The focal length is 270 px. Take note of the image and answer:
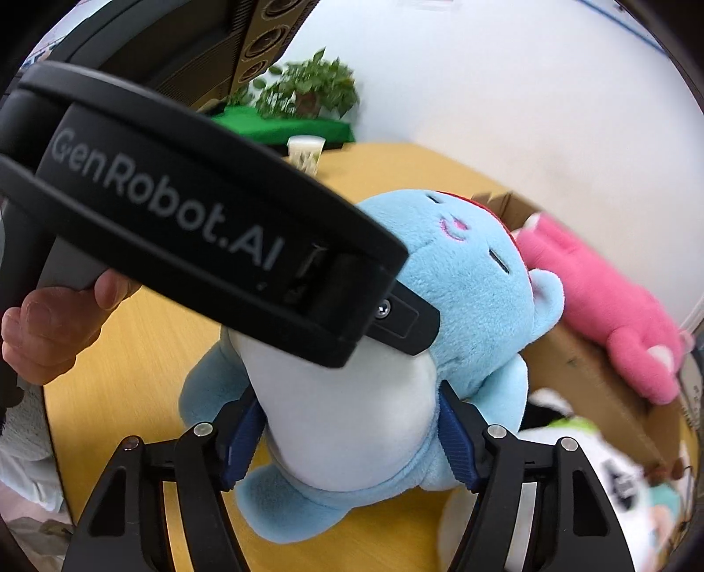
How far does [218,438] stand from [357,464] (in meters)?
0.051

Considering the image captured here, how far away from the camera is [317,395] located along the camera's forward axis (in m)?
0.088

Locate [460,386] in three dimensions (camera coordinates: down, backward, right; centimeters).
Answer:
(3.8, -11.0, 5.0)

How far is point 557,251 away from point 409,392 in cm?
37.9

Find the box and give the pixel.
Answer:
[585,374]

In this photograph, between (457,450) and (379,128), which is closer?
(457,450)

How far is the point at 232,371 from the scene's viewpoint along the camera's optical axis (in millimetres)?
116

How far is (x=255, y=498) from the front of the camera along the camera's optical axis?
0.313 ft

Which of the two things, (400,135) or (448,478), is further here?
(400,135)

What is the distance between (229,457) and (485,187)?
908 millimetres

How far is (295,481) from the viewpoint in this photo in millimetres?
99

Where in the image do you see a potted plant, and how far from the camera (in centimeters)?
(308, 87), 89.4 centimeters

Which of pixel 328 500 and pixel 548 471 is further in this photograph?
pixel 328 500

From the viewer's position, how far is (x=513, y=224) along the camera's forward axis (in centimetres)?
46.7

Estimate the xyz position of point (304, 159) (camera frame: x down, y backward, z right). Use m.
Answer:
(-0.287, -0.492, -0.089)

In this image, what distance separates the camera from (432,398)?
9.7cm

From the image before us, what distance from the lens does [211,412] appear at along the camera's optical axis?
0.112 m

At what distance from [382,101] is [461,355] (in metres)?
1.211

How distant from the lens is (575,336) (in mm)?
303
